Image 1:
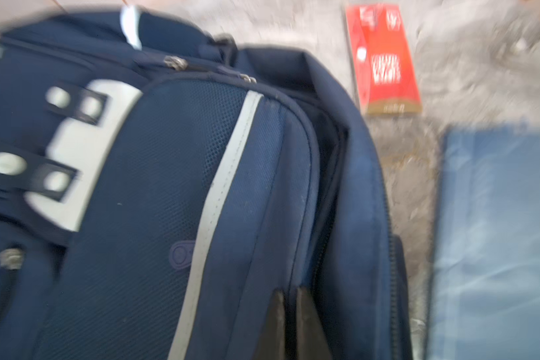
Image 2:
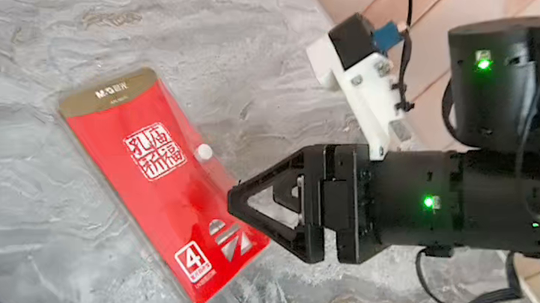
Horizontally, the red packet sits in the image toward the left.
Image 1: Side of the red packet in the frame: right.
